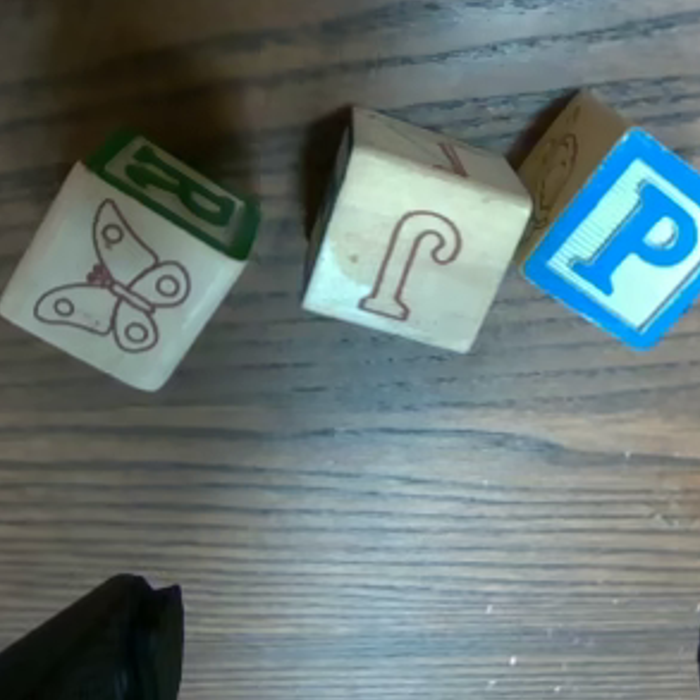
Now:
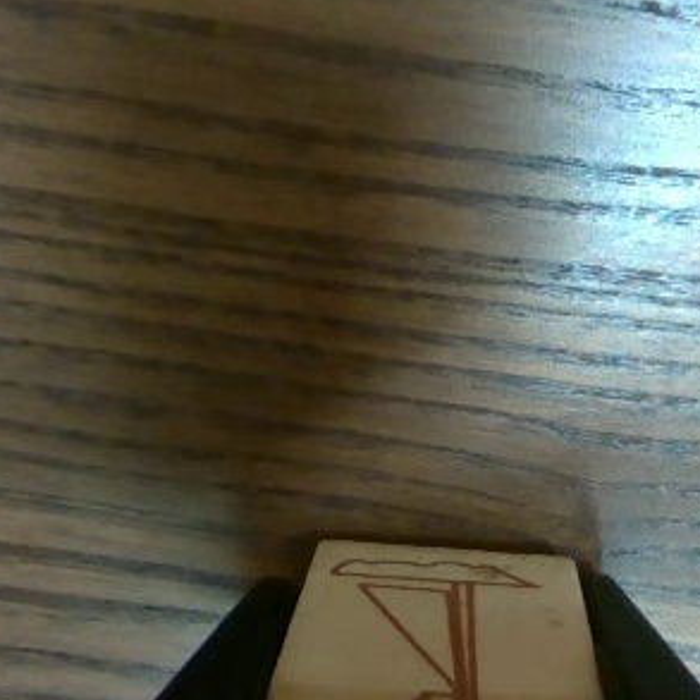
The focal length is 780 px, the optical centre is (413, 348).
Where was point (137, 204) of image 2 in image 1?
out of view
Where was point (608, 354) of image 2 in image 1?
out of view
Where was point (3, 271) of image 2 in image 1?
out of view
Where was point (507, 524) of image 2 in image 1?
out of view
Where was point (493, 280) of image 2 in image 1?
out of view
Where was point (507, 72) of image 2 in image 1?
out of view
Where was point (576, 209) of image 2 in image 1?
out of view
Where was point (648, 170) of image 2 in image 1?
out of view
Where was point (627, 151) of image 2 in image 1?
out of view
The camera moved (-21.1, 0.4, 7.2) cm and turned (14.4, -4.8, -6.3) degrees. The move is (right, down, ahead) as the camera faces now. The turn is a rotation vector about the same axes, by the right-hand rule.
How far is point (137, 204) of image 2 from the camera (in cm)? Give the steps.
In image 1: out of view, so can't triangulate
Depth ≈ 8.7 cm
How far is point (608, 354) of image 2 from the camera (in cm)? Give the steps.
In image 1: out of view, so can't triangulate
Depth ≈ 8.9 cm
